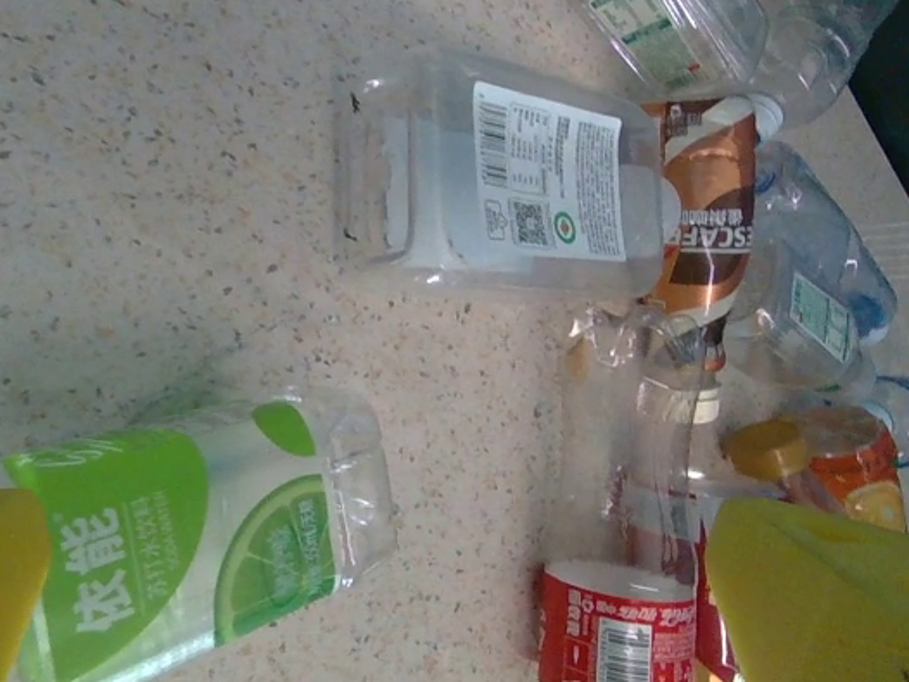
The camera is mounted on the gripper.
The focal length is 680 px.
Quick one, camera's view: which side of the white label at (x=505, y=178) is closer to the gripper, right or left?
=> left
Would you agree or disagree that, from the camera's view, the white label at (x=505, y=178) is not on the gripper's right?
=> disagree
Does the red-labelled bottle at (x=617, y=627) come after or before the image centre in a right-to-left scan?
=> before
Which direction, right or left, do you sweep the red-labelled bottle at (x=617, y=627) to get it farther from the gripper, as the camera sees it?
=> right
